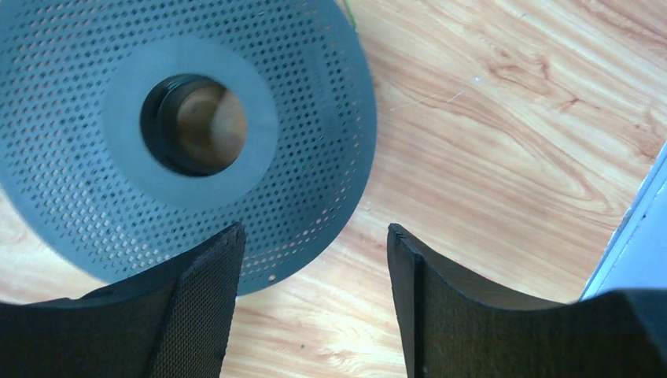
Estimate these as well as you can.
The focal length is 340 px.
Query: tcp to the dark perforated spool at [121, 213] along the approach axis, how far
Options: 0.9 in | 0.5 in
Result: 0.9 in
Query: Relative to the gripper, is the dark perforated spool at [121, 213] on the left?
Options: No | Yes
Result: Yes
